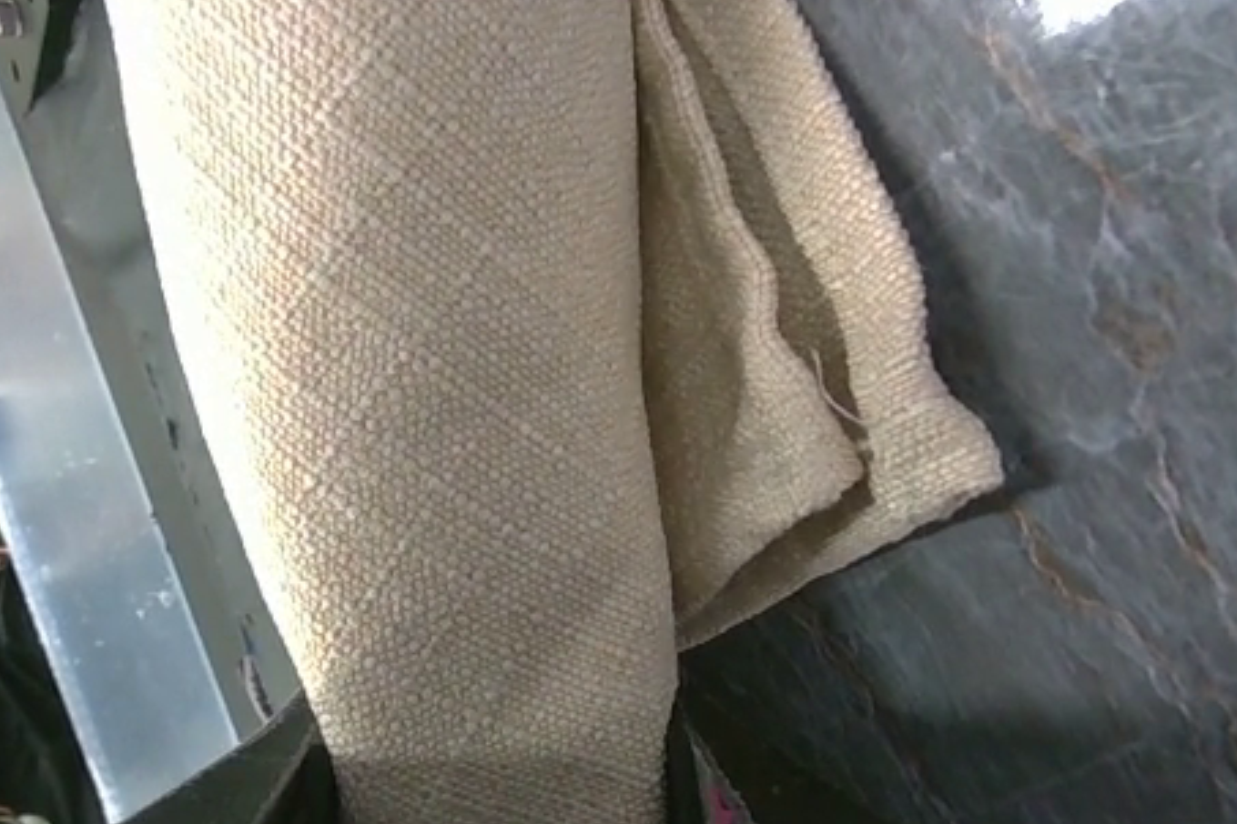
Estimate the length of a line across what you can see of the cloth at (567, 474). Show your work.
Real size ≈ 6.6 cm
Edge pixels: (254, 561), (931, 374)
Size in the image = √((931 − 254)² + (561 − 374)²) = 702 px
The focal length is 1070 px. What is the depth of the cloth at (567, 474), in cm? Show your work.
Distance = focal length × real size / size in the image = 1070 × 6.6 / 702 = 10.1 cm
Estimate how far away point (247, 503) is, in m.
0.102
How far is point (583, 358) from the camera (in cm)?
9.9
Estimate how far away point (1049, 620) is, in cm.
9.7
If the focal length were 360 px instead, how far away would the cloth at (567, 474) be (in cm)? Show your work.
Distance = focal length × real size / size in the image = 360 × 6.6 / 702 = 3.4 cm
